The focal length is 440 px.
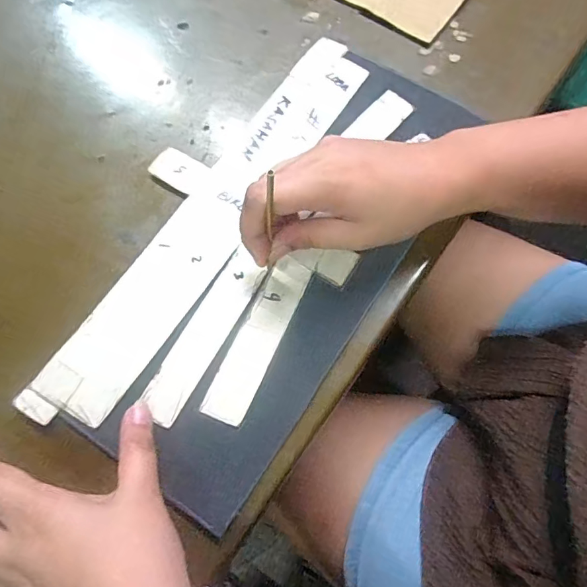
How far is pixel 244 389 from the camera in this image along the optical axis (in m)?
0.267

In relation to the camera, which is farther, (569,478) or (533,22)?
(533,22)

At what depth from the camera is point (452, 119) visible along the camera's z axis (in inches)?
12.76

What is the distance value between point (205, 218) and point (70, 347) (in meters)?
0.118

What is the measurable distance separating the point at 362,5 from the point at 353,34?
0.095 feet

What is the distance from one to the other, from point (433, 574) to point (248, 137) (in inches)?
13.67

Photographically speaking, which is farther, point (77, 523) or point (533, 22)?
point (533, 22)

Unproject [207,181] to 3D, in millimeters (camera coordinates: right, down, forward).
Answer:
(-60, -78, 317)

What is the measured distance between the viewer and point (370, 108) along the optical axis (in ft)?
1.081

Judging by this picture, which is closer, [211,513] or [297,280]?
[211,513]

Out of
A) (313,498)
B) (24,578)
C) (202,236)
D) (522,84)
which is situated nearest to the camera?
(24,578)

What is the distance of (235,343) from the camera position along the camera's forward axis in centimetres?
27.7

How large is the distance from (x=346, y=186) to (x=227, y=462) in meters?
0.166

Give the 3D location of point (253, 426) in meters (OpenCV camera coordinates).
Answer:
(-0.023, 0.079, 0.261)

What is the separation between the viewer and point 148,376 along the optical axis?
0.274 m

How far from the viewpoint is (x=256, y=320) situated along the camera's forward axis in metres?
0.281

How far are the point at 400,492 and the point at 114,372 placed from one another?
236 mm

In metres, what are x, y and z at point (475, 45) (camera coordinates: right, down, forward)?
(0.144, -0.195, 0.352)

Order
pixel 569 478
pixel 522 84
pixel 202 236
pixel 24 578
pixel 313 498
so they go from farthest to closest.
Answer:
pixel 313 498 > pixel 522 84 > pixel 202 236 > pixel 569 478 > pixel 24 578

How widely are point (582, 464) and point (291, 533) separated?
24.8 cm

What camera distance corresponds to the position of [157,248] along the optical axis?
0.301 meters

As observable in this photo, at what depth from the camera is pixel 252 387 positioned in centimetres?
26.8

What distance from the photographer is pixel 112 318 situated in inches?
11.36
